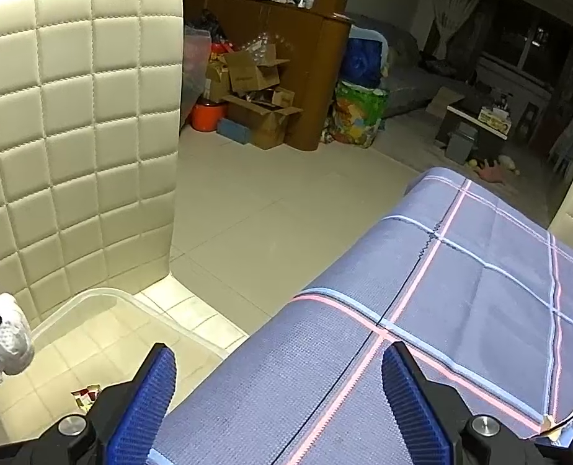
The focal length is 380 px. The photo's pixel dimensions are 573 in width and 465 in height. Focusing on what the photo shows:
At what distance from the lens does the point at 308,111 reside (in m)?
2.264

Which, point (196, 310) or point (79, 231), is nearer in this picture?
point (79, 231)

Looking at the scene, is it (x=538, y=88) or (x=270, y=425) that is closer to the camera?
(x=270, y=425)

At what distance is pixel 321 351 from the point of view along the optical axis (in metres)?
0.238

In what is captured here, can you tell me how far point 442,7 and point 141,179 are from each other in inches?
236.54

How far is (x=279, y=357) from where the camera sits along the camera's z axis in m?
0.228

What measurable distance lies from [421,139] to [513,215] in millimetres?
3012

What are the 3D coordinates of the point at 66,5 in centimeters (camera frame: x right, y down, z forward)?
(-23.9, -25.6, 31.5)

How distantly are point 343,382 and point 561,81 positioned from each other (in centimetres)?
616.6

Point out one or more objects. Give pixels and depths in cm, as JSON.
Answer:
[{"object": "tissue", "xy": [10, 342], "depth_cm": 15.9}, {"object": "bin", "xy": [106, 304], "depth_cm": 41.8}, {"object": "purple checked tablecloth", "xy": [497, 308], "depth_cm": 31.4}]

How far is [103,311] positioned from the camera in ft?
1.377

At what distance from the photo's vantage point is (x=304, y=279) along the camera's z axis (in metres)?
1.461

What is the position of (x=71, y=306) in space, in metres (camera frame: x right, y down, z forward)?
(-0.247, 0.082, 0.384)

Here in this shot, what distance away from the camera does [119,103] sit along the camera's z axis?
42.3 cm

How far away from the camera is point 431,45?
5.116 meters

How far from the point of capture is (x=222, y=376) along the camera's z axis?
217 mm

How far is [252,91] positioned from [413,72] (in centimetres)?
309.9

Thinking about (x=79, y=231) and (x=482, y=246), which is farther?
(x=79, y=231)
